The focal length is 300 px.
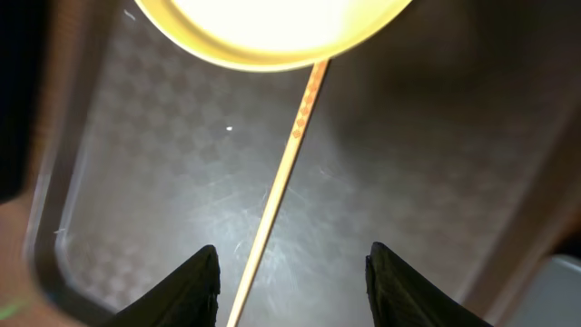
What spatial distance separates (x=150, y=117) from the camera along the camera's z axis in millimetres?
199

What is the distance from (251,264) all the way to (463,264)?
13.3 cm

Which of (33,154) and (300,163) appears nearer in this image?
(300,163)

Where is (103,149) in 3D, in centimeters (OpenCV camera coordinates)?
(-13.0, -0.9, 20.8)

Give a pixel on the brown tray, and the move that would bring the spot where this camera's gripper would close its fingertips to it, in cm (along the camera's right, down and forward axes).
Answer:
(436, 183), offset (8.8, -2.2, 7.8)

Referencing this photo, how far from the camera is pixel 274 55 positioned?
0.575 feet

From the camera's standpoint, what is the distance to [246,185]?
0.635 ft

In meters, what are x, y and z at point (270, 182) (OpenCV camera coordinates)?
(-0.011, 0.013, 0.190)

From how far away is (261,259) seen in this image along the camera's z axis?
19.8 cm

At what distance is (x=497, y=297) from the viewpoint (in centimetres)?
17.4

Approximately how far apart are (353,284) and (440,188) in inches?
3.20

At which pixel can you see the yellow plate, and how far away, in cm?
(264, 28), 17.6 cm

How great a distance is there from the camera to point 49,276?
226mm

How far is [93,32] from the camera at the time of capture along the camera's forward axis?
19.9 centimetres

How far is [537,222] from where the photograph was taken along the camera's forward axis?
16.6 cm

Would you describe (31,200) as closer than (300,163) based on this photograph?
No

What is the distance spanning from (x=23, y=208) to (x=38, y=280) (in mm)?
56

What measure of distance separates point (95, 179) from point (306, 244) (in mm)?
158

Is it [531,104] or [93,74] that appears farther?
[93,74]
